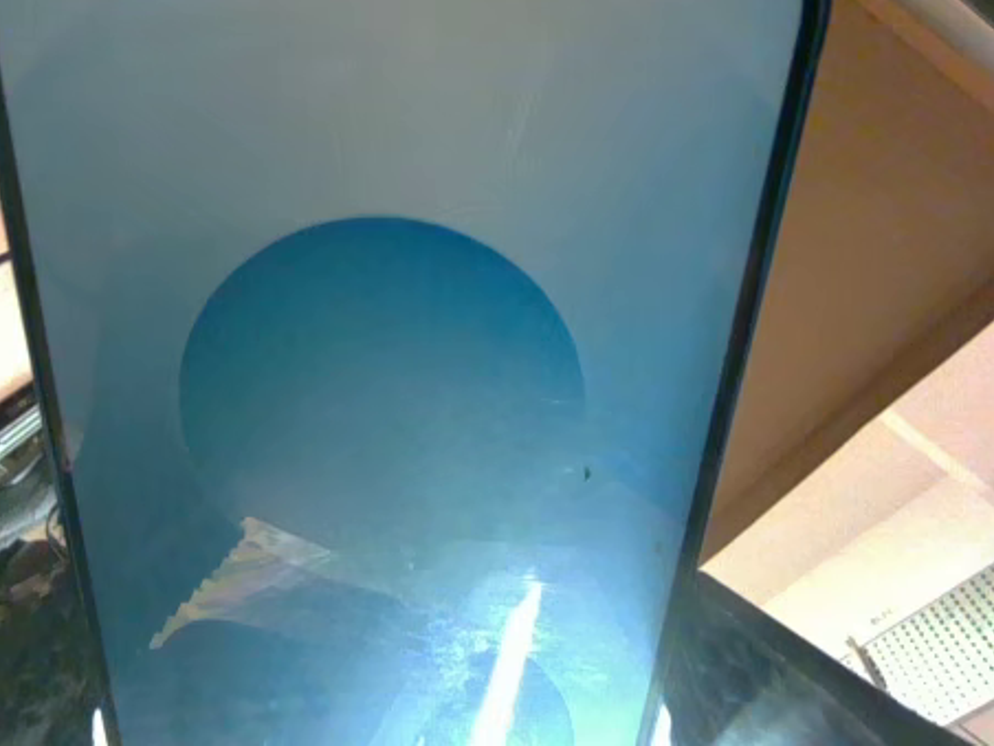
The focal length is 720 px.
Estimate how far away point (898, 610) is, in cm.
305.5
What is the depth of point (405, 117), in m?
0.07
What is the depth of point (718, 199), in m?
0.07
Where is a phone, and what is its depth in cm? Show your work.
Position in the image: (392, 174)
Edges: (31, 349), (746, 349)
Span in pixels = 746 - 31 = 715 px
Actual span ≈ 7.7 cm
Distance from the camera = focal length · actual span / span in pixels = 720 · 7.7 / 715 = 7.8 cm
